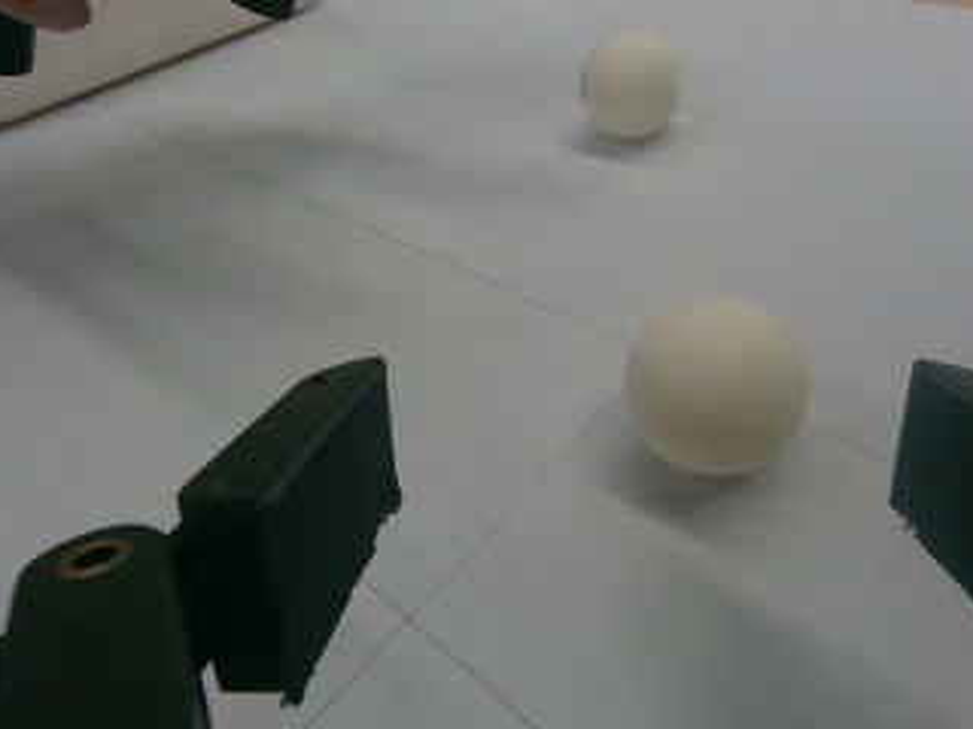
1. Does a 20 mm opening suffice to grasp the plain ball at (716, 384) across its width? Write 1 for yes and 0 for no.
0
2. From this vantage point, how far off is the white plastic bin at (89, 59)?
356 mm
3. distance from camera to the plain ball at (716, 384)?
130 mm
